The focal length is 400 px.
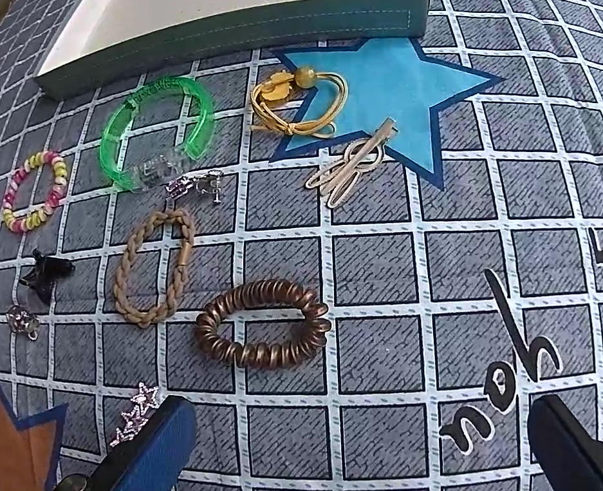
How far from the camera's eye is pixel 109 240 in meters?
0.213

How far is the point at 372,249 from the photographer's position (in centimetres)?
17.9

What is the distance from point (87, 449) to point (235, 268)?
135mm

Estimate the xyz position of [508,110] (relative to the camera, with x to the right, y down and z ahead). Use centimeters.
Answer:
(11.2, -7.9, 19.1)

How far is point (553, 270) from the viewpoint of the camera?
160mm

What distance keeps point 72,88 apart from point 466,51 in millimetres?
282

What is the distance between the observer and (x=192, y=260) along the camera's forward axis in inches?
7.70

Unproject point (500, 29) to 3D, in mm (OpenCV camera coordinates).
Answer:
(124, -148, 211)

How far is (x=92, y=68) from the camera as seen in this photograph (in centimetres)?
23.8

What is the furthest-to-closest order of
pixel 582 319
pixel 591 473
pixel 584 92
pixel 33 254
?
pixel 33 254 > pixel 584 92 > pixel 582 319 > pixel 591 473

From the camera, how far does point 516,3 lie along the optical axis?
0.214 m

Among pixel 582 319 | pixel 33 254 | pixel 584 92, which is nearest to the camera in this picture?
pixel 582 319

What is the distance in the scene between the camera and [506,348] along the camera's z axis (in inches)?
6.07

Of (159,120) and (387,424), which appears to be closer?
(387,424)

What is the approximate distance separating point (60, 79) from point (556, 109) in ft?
1.109

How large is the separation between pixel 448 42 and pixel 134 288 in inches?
9.11

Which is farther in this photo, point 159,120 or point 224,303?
point 159,120

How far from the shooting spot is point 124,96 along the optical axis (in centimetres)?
24.8

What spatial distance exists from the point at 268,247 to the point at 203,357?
61 millimetres

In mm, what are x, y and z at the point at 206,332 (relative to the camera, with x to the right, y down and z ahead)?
(-44, 39, 175)

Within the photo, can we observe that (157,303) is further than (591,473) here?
Yes

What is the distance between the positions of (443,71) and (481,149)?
0.188 feet

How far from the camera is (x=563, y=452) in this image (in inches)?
2.76
